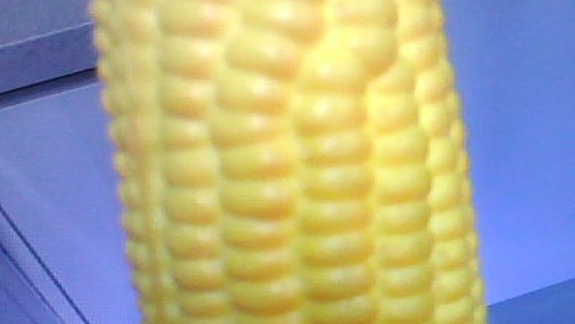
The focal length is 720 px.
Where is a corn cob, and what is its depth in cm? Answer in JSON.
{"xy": [280, 98], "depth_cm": 7.6}
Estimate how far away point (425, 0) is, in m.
0.086
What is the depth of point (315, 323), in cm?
8.0
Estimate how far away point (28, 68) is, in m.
0.523
